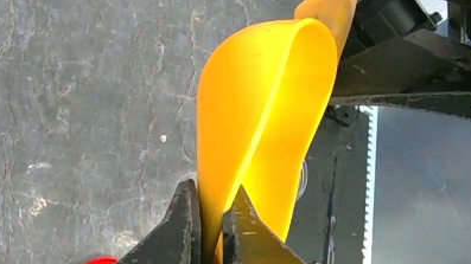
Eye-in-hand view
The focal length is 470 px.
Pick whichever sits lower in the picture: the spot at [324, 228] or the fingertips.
The spot at [324, 228].
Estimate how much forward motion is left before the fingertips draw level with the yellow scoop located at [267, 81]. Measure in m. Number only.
0.022
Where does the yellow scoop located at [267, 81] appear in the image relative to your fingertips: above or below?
Above.
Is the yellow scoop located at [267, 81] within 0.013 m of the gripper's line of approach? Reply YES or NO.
NO.
